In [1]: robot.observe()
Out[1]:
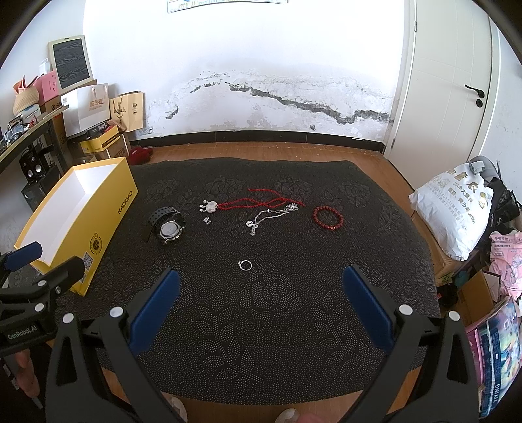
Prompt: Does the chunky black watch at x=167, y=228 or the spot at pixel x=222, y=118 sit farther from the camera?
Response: the spot at pixel x=222, y=118

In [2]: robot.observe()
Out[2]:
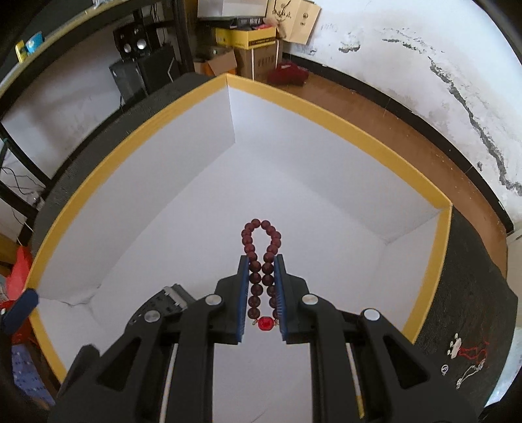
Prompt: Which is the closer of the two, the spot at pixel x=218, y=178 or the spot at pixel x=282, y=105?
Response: the spot at pixel x=282, y=105

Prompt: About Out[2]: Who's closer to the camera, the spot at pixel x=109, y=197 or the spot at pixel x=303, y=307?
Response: the spot at pixel x=303, y=307

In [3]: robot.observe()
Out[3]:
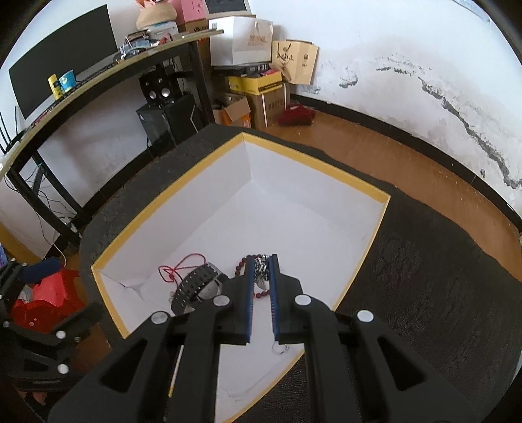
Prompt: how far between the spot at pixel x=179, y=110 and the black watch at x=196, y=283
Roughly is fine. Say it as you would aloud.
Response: ninety-seven centimetres

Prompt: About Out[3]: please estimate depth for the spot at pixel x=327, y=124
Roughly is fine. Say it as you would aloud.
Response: one hundred thirty-three centimetres

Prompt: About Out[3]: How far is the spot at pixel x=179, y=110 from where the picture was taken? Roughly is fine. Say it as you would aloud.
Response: eighty-eight centimetres

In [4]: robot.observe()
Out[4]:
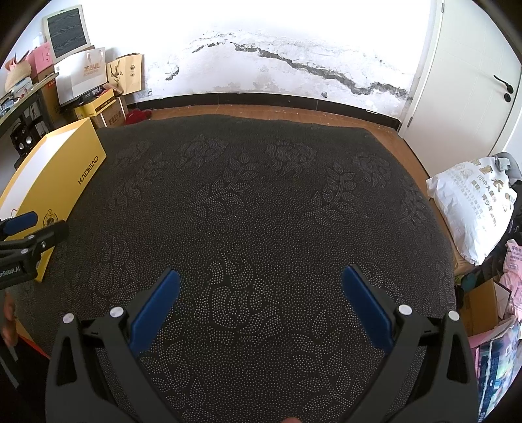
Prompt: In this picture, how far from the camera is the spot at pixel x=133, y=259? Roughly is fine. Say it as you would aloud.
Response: twenty-one centimetres

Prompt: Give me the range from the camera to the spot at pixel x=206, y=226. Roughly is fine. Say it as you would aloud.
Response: twenty-five centimetres

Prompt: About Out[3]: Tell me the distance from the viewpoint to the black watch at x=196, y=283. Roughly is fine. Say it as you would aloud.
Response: twenty-one centimetres

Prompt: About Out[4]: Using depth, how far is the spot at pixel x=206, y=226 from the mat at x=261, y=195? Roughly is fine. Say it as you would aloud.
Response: nine centimetres

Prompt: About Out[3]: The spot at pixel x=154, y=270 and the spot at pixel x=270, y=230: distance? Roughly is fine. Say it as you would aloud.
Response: twenty centimetres

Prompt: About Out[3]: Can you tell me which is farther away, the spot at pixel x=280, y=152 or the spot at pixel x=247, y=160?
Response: the spot at pixel x=247, y=160

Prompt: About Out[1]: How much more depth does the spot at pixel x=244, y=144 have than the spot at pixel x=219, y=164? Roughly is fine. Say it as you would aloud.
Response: one hundred nine centimetres

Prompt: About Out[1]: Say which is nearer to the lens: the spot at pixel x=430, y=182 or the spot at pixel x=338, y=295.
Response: the spot at pixel x=338, y=295

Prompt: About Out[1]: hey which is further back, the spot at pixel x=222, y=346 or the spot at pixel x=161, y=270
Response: the spot at pixel x=161, y=270

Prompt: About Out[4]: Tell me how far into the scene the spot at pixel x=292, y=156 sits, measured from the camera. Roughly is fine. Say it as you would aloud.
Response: thirty-four centimetres

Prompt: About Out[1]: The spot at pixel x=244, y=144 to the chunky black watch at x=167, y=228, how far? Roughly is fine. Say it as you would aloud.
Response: one hundred forty-four centimetres

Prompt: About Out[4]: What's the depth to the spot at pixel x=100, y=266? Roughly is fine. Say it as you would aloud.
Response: twenty centimetres

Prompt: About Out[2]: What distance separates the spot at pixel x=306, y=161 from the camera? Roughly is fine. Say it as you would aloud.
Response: twenty centimetres

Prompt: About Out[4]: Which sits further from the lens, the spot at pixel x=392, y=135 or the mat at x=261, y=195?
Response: the spot at pixel x=392, y=135

